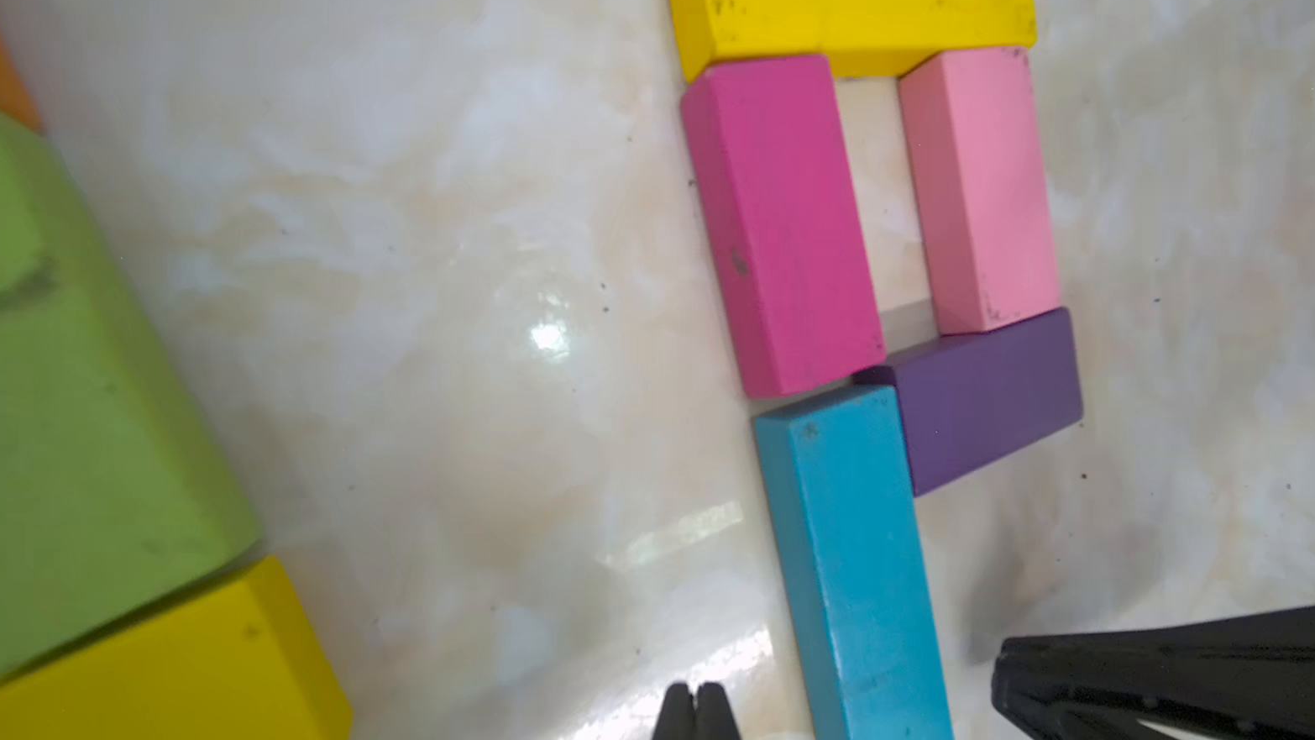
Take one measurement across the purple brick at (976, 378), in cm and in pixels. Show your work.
True size ≈ 3.0 cm
Edges: (957, 336), (1011, 451)
Apparent size = √((1011 − 957)² + (451 − 336)²) = 127 px
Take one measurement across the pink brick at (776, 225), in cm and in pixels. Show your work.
True size ≈ 3.1 cm
Edges: (709, 239), (856, 209)
Apparent size = √((856 − 709)² + (239 − 209)²) = 150 px
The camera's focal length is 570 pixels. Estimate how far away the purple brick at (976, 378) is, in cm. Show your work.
Distance from the camera = focal length × true size ÷ apparent size = 570 × 3.0 ÷ 127 = 13.5 cm
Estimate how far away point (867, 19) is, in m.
0.115
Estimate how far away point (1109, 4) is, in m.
0.169
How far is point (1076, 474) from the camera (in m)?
0.169
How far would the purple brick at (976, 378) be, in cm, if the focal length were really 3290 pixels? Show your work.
Distance from the camera = focal length × true size ÷ apparent size = 3290 × 3.0 ÷ 127 = 77.7 cm
